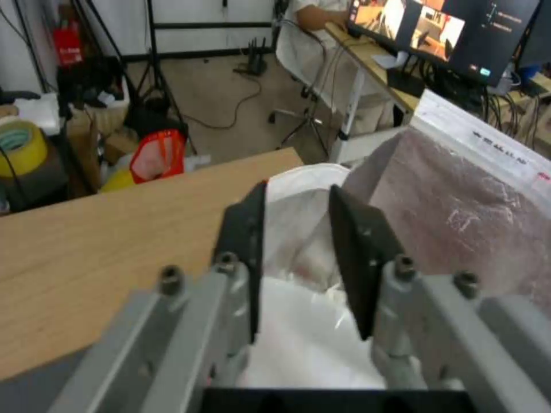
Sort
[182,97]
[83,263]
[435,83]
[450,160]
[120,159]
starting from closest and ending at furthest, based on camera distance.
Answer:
[450,160] → [83,263] → [435,83] → [120,159] → [182,97]

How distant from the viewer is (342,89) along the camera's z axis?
164.4cm

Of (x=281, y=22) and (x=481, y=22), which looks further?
(x=281, y=22)

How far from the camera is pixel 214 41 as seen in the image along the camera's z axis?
2.72 m

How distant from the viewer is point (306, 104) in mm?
2663

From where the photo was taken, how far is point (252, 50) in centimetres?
284.0

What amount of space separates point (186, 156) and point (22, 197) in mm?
1244

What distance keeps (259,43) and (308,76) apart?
4.460ft

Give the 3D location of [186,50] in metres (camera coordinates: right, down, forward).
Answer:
(-0.849, -1.123, 2.657)

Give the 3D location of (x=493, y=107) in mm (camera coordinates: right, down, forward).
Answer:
(964, -328, 1210)

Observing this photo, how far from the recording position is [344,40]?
1334 millimetres

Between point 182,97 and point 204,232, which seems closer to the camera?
point 204,232

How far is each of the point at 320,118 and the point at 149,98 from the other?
1412mm

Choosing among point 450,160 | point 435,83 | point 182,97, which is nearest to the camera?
point 450,160

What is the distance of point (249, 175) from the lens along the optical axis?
690 millimetres

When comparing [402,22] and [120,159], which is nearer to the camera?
[402,22]

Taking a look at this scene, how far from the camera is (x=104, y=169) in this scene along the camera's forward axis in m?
1.53

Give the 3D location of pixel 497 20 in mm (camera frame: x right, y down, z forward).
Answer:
(763, -479, 942)

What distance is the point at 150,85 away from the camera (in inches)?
88.34

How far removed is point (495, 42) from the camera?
0.97 metres

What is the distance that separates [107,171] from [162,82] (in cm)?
69.5

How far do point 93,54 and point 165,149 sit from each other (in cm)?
115.2

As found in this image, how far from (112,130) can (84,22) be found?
2.488ft
